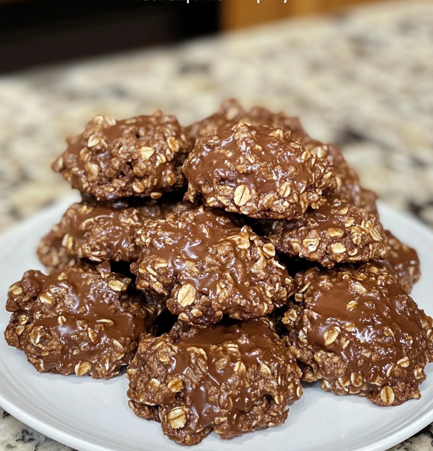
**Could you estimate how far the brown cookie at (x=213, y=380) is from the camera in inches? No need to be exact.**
14

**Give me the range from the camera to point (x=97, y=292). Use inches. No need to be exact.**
15

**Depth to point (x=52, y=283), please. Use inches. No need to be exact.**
15

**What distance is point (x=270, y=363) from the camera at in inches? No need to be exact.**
14

